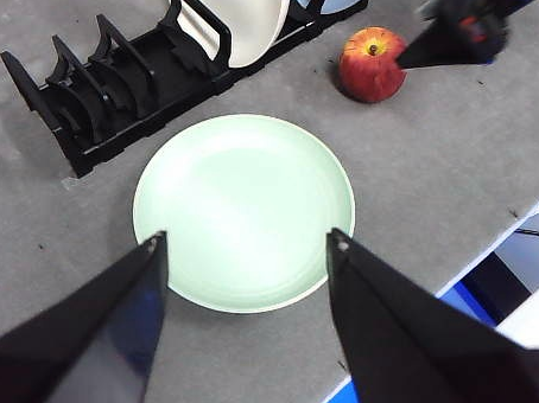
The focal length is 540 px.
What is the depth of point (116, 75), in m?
0.574
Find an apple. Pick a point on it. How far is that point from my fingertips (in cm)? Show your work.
Where the fingertips would meet: pixel (248, 248), depth ≈ 13.3 cm
Apple: pixel (371, 63), depth ≈ 53.8 cm
Ahead = object depth - fingertip depth = 53.8 - 13.3 = 40.5 cm
Right of the fingertips ≈ 12.2 cm
Down from the fingertips ≈ -10.3 cm
Total distance = sqrt(ahead^2 + right^2 + down^2) = sqrt(40.5^2 + 12.2^2 + (-10.3)^2) = 43.5 cm
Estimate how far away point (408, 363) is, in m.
0.084
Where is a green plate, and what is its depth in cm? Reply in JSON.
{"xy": [242, 209], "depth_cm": 51.0}
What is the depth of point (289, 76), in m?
0.608
